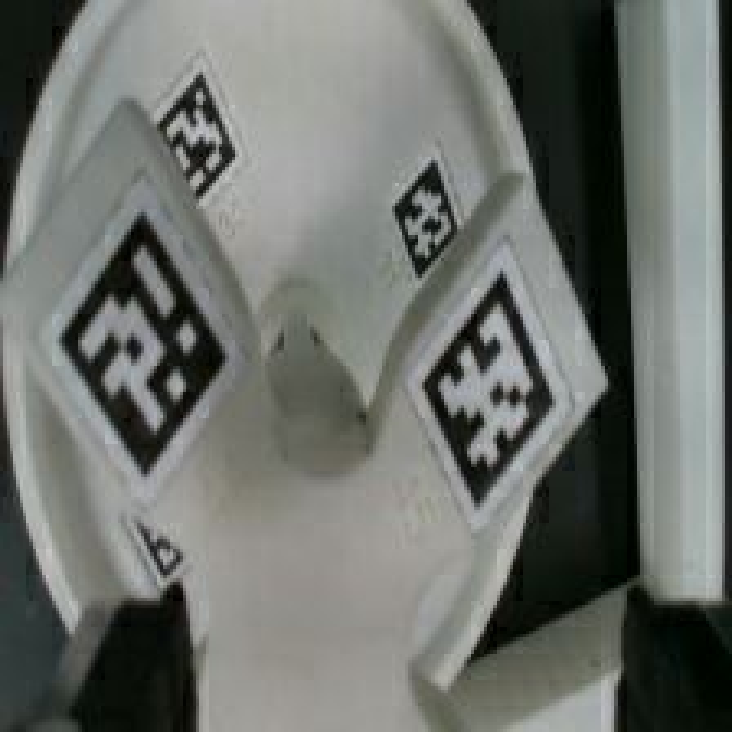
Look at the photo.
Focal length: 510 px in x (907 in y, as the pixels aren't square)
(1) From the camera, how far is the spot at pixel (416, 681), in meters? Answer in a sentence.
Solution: The camera sees the spot at pixel (416, 681) at a depth of 0.113m.
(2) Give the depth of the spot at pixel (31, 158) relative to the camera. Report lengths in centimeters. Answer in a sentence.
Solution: The z-distance from the camera to the spot at pixel (31, 158) is 16.6cm.
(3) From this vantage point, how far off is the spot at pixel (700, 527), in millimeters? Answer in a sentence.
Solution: The spot at pixel (700, 527) lies at roughly 218mm from the camera.
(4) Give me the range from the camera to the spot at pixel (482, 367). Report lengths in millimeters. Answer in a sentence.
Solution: The range from the camera to the spot at pixel (482, 367) is 98mm.
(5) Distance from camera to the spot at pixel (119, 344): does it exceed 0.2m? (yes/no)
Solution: no
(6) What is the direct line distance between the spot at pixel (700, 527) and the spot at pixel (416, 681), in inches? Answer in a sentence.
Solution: In the real scene, the spot at pixel (700, 527) and the spot at pixel (416, 681) are separated by 6.6in, point to point.
